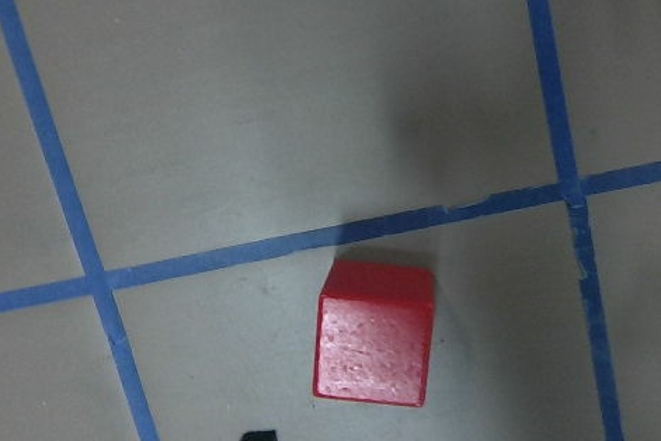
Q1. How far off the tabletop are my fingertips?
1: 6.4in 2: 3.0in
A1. 1

